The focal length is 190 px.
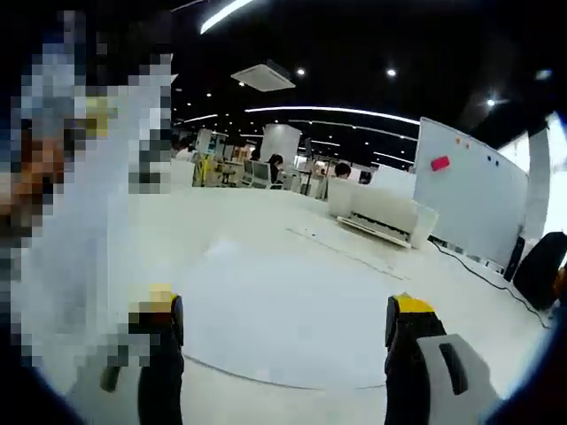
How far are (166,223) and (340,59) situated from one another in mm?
3227

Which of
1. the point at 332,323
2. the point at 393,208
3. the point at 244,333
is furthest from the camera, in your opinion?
the point at 393,208

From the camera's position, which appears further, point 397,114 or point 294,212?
point 397,114

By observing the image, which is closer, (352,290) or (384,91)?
(352,290)

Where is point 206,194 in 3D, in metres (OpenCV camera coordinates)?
(-0.276, -0.076, 0.628)

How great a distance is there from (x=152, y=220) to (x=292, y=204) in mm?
552

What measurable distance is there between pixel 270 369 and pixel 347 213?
0.63 m

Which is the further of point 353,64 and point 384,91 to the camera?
point 384,91

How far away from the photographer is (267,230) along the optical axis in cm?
41.4

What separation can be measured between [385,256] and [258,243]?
31.0 centimetres

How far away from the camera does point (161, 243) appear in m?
0.24

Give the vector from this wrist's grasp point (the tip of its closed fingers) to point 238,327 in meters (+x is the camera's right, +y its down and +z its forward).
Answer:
(-0.053, 0.048, 0.019)

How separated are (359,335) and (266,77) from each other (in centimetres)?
363.5

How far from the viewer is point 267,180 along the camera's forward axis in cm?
307.9

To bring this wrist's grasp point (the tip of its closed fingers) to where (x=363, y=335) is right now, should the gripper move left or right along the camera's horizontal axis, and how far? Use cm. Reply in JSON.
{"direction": "right", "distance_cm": 7.5}

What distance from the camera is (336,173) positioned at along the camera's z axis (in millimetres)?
2458

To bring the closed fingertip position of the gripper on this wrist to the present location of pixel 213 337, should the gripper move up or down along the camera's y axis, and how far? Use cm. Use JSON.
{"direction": "down", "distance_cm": 4.9}

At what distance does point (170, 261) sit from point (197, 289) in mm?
67

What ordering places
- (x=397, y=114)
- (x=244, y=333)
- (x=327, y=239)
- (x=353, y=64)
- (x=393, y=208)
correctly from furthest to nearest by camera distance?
1. (x=397, y=114)
2. (x=353, y=64)
3. (x=393, y=208)
4. (x=327, y=239)
5. (x=244, y=333)

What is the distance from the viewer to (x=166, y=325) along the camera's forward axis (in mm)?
63

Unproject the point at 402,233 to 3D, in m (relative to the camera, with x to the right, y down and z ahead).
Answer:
(0.435, 0.066, 0.582)

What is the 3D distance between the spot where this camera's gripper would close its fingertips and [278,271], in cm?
13.8

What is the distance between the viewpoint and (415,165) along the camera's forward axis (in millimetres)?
750

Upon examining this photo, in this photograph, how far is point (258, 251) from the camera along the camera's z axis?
308 millimetres

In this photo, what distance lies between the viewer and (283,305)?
0.19 metres

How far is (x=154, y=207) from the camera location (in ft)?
1.24

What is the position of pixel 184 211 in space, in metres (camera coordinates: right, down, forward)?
(-0.241, -0.010, 0.409)
